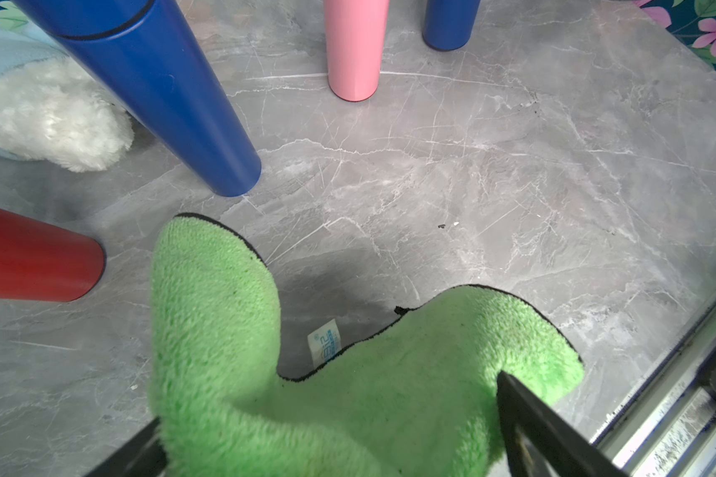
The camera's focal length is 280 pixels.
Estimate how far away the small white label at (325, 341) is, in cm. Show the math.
True size ≈ 3.3 cm
Opposite edges: (310, 352), (339, 333)
Apparent size = √((339 - 310)² + (352 - 333)²) = 35 px
Depth = focal length · true size / apparent size = 280 · 3.3 / 35 = 26.4 cm
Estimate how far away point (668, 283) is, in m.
0.314
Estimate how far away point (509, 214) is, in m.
0.329
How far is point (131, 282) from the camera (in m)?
0.290
